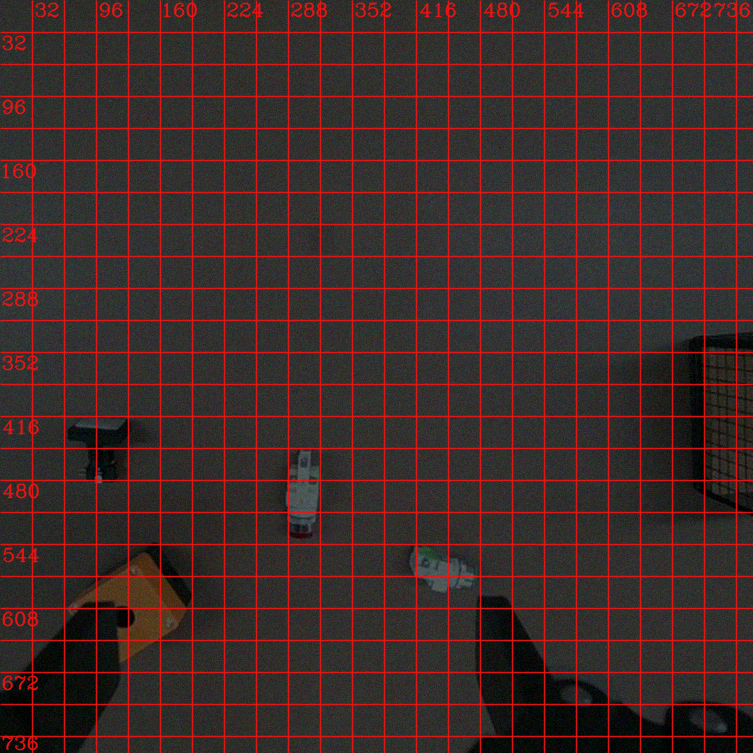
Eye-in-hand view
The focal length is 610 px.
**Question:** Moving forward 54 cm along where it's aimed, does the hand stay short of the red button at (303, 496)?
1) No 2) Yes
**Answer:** 1) No

